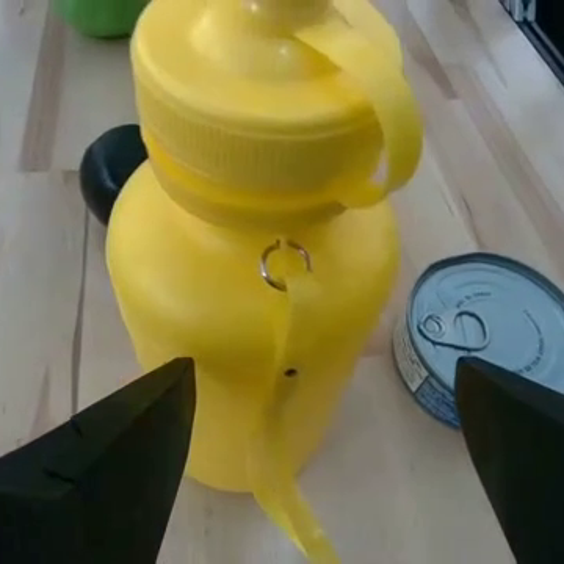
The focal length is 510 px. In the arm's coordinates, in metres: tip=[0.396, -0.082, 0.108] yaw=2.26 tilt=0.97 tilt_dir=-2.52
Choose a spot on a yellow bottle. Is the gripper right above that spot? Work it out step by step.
Yellow bottle: pixel (253, 229)
Where the gripper would land: (324, 388)
Offset right in the image ≈ -0.018 m
Offset up in the image ≈ 0.016 m
Image right, in the arm's axes = (cos(yaw), sin(yaw)) = (cos(2.26), sin(2.26)) = (-0.636, 0.772)
Image up, in the arm's axes = (-sin(yaw), cos(yaw)) = (-0.772, -0.636)
Move = offset right · image right + offset up · image up = -0.018 · (-0.636, 0.772) + 0.016 · (-0.772, -0.636) = (-0.001, -0.024) m
Target = tip + move = (0.396, -0.082) + (-0.001, -0.024) = (0.395, -0.106) m
Length of the move = √((-0.001)² + (-0.024)²) = 0.024 m
Lined up (within 0.02 m)? 0.024 ≥ 0.02, so no
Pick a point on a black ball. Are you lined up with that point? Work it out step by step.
Black ball: pixel (113, 159)
Where the gripper would land: (324, 388)
Offset right in the image ≈ -0.086 m
Offset up in the image ≈ 0.147 m
Image right, in the arm's axes = (cos(yaw), sin(yaw)) = (cos(2.26), sin(2.26)) = (-0.636, 0.772)
Image up, in the arm's axes = (-sin(yaw), cos(yaw)) = (-0.772, -0.636)
Move = offset right · image right + offset up · image up = -0.086 · (-0.636, 0.772) + 0.147 · (-0.772, -0.636) = (-0.059, -0.160) m
Target = tip + move = (0.396, -0.082) + (-0.059, -0.160) = (0.337, -0.242) m
Length of the move = √((-0.059)² + (-0.160)²) = 0.171 m
Lined up (within 0.02 m)? 0.171 ≥ 0.02, so no
